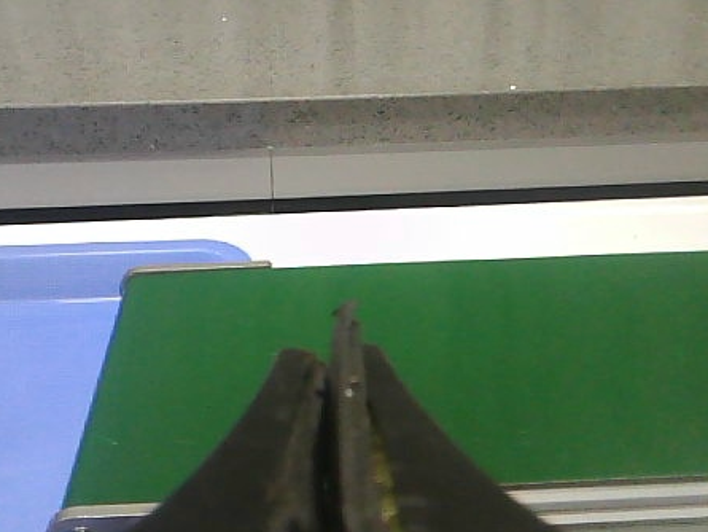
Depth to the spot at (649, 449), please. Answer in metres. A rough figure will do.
Its depth is about 0.32 metres.
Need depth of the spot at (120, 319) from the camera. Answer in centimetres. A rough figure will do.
37 centimetres, roughly.
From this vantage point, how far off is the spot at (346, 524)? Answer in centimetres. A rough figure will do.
The depth is 8 centimetres.
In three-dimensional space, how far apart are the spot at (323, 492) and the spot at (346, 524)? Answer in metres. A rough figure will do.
Looks like 0.02 metres.
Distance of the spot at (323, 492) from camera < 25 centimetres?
Yes.
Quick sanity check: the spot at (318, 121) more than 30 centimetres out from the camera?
Yes.
